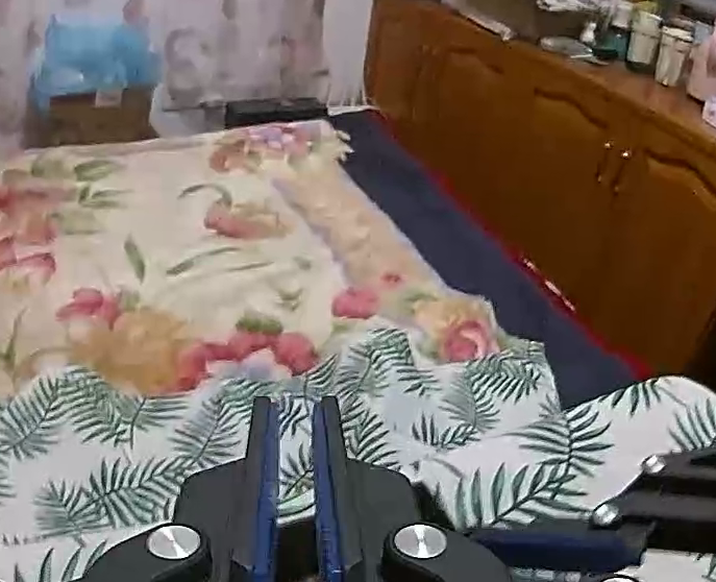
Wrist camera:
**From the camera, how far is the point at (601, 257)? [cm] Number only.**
153.0

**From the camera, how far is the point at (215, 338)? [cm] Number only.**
83.3

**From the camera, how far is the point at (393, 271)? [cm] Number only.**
104.2

